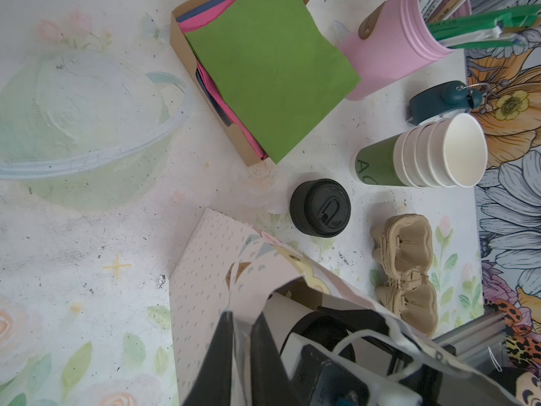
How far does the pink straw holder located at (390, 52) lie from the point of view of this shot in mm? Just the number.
340
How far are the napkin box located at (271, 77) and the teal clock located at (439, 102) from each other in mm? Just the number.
334
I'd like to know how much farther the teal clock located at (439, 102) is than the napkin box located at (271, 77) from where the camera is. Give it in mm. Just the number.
129
